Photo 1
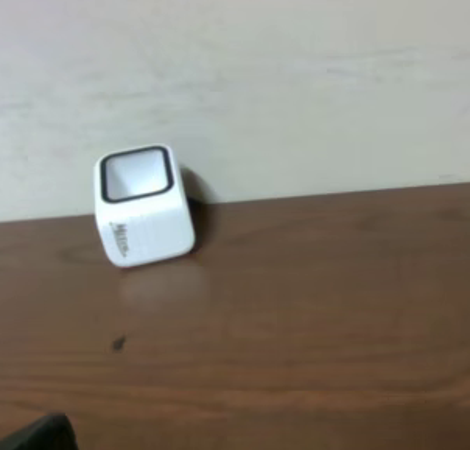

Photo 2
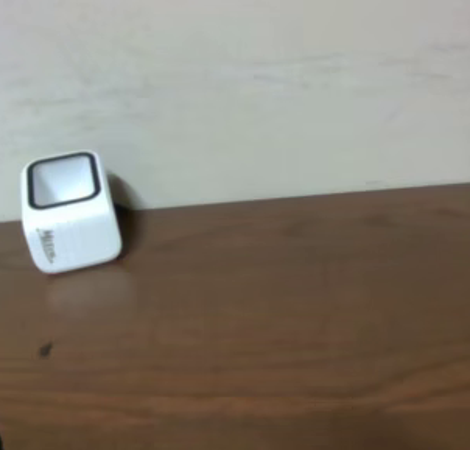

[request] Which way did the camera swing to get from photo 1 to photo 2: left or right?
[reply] right
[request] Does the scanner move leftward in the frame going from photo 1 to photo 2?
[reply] yes
